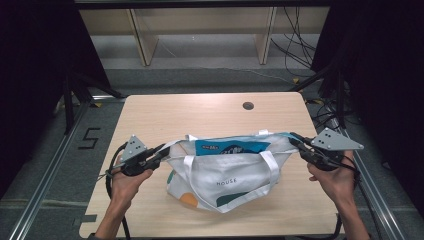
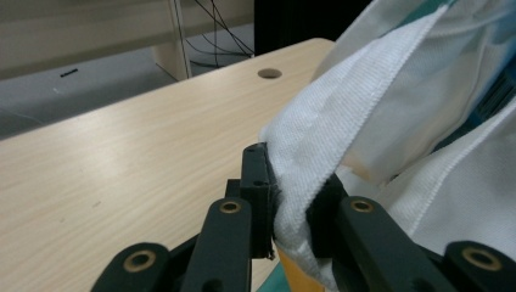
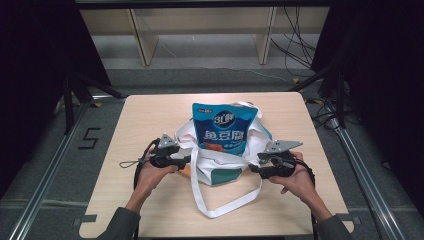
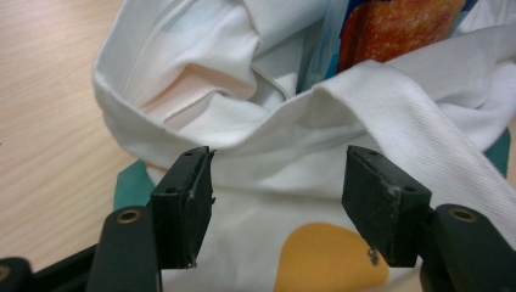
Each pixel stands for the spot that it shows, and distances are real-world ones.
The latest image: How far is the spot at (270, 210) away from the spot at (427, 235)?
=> Approximately 3.5 inches.
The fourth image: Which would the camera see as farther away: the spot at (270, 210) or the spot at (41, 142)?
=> The spot at (41, 142), I'd say.
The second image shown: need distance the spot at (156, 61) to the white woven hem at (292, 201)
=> Best guess: 83.6 inches.
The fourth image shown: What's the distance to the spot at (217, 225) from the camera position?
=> 5.2 inches, roughly.
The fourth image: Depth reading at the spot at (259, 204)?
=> Maybe 5.7 inches.
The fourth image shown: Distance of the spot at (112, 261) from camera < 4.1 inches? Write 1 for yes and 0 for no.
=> 1
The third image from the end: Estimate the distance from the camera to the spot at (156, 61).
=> The spot at (156, 61) sits about 76.9 inches away.
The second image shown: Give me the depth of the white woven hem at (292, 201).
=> I'd say 3.1 inches.
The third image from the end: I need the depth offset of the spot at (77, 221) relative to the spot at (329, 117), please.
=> I'd say 6.9 inches.
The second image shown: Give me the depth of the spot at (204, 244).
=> It's roughly 2.3 inches from the lens.
